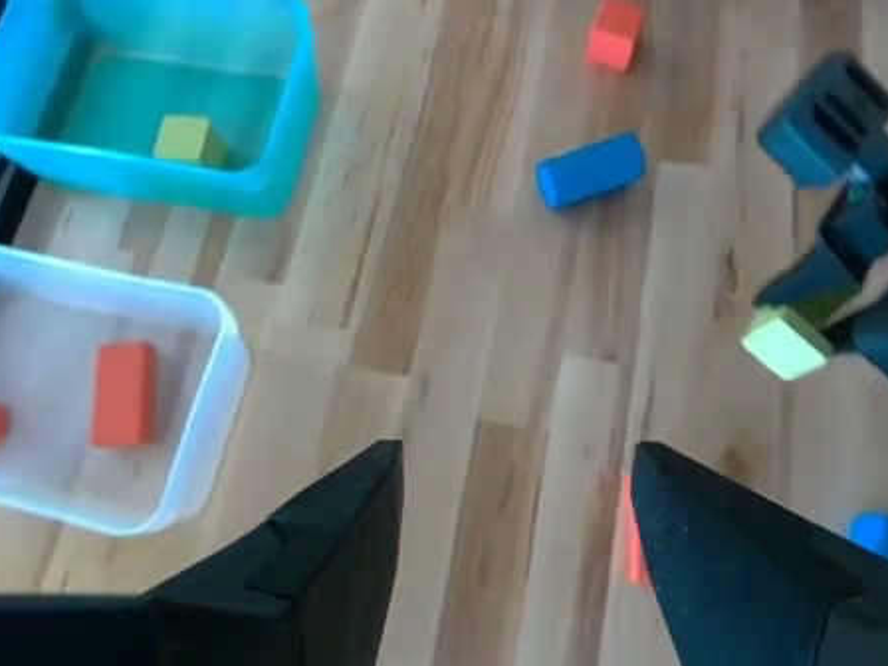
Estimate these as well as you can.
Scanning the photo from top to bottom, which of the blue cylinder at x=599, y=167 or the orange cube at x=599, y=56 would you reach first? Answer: the orange cube
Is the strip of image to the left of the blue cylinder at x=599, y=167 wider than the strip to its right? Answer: yes
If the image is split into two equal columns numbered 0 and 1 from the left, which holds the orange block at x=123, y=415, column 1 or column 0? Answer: column 0
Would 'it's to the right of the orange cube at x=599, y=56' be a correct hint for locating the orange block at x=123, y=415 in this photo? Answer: no
